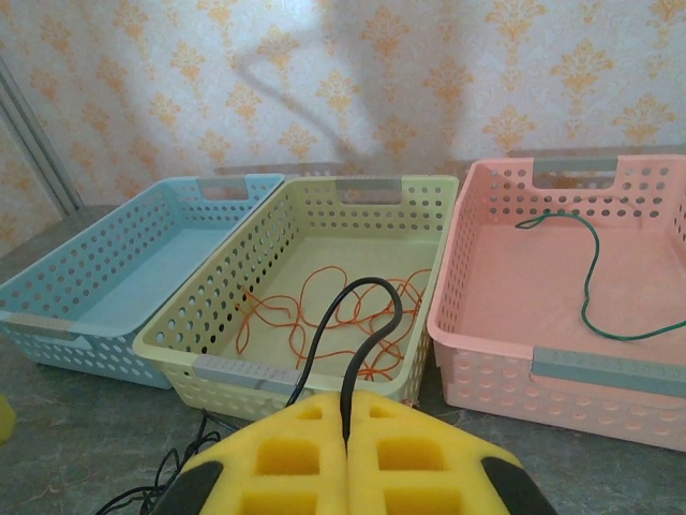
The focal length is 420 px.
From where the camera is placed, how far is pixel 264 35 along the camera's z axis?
535 millimetres

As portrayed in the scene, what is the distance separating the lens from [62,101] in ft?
2.253

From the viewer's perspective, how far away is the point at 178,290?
0.357m

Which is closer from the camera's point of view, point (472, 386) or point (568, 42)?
point (472, 386)

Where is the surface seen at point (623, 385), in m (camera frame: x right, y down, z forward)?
(0.151, 0.072, 0.226)

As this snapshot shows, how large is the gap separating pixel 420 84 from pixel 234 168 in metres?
0.318

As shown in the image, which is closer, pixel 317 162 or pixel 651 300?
pixel 651 300

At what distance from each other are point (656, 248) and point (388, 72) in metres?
0.355

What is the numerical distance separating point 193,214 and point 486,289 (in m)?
0.426

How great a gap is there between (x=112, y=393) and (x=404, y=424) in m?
0.397

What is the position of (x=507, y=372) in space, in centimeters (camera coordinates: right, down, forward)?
(10.0, 7.4, 26.0)

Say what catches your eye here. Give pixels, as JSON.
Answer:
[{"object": "dark green cable", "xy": [585, 306]}]

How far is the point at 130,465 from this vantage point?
319 millimetres

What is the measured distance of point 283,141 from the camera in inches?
24.09

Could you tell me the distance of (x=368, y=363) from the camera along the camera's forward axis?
358 mm

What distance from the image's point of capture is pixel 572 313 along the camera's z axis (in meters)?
0.367

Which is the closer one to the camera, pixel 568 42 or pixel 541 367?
pixel 541 367

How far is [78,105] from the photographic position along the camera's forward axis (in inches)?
26.89
